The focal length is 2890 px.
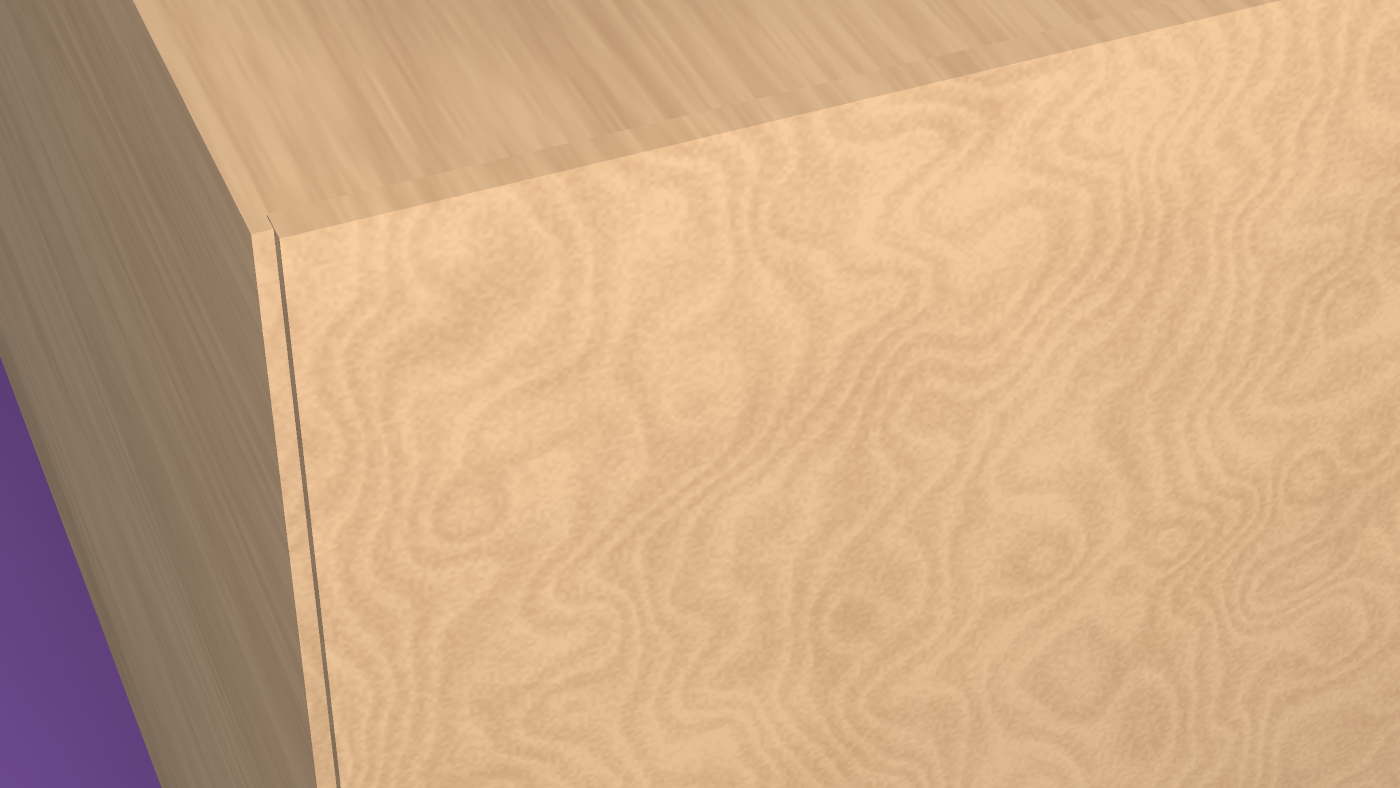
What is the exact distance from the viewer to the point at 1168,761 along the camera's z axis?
608mm

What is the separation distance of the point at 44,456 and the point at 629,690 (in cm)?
38.6

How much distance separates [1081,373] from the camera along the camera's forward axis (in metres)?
0.524

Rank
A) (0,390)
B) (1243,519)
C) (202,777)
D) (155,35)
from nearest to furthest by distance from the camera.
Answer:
(155,35) → (1243,519) → (202,777) → (0,390)

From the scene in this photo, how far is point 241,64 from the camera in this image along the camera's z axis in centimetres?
47.3

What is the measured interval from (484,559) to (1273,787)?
0.219 m

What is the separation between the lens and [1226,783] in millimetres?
621

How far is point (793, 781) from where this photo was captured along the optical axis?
1.844 ft

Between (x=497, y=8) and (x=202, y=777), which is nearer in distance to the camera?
(x=497, y=8)

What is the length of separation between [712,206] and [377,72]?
5.9cm

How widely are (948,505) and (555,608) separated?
3.04 inches

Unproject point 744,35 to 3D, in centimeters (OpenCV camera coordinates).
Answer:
(0.7, -6.0, 48.0)

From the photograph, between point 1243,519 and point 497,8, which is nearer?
point 497,8

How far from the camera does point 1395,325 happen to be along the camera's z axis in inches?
21.71

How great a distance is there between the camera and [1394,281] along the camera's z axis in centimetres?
54.4

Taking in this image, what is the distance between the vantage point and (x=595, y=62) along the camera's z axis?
1.554 feet

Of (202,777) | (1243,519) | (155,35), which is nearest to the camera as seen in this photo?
(155,35)

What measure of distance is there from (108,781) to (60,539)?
0.332ft

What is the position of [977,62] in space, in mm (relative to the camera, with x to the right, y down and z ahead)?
(45, -54, 473)

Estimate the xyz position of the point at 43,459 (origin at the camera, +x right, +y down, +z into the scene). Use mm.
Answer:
(-198, 20, 871)

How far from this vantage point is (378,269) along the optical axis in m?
0.446

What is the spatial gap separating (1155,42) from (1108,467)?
0.095 meters
